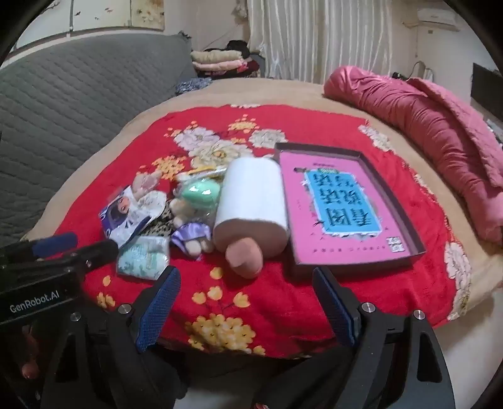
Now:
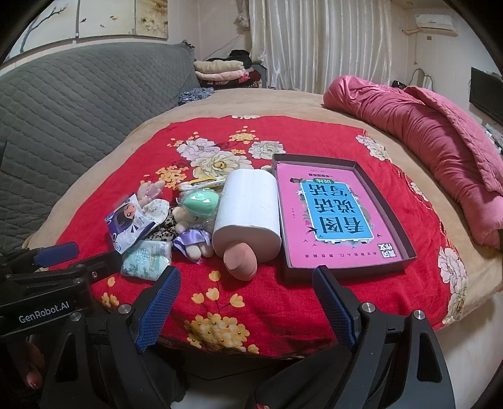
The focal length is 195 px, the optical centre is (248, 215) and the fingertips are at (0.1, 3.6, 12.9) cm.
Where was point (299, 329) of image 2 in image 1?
[308, 329]
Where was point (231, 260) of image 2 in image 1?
[234, 257]
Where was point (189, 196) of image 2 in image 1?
[187, 187]
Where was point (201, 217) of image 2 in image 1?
[201, 210]
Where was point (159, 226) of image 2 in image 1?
[156, 220]
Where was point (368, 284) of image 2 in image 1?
[379, 280]
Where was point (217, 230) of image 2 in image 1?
[219, 224]
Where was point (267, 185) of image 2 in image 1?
[271, 174]
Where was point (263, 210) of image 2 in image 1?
[268, 201]
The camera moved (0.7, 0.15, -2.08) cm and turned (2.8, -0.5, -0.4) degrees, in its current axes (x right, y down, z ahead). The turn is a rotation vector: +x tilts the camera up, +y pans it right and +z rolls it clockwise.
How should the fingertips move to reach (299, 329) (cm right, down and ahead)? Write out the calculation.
Match in image 1: (308, 329)
Lens distortion: noticeable, but triangulation still works here
With the camera's turn undone = (308, 329) rotated by (-2.8, 0.5, 0.4) degrees = (311, 343)
Disparity in y = 343 - 329 = 14 px
Pixels from centre = 343 - 215 = 128 px
Depth = (focal length × move down - pixels from centre × move ahead) / disparity = (195 × 0.15 - 128 × (-2.08)) / 14 = (29.25 - (-266.24)) / 14 = 295.49 / 14 = 21.1 cm
Right of the camera ≈ 6.5 cm
Down from the camera ≈ 14.5 cm
From the fingertips = (right, down, depth) - fingertips = (6.5, 14.5, 21.1) - (0.1, 3.6, 12.9) = (6.4, 10.9, 8.2) cm
Between the fingers? no
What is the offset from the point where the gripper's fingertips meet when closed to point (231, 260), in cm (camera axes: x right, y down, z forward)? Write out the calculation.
Match in image 1: (234, 257)
Lens distortion: small
With the camera's turn undone = (234, 257) rotated by (-2.8, 0.5, 0.4) degrees = (235, 267)
Disparity in y = 267 - 260 = 7 px, too small to triangulate
Estimated depth ≈ 23.0 cm
Right of the camera ≈ -2.1 cm
Down from the camera ≈ 5.5 cm
From the fingertips = (right, down, depth) - fingertips = (-2.1, 5.5, 23.0) - (0.1, 3.6, 12.9) = (-2.2, 1.9, 10.1) cm
Between the fingers? no
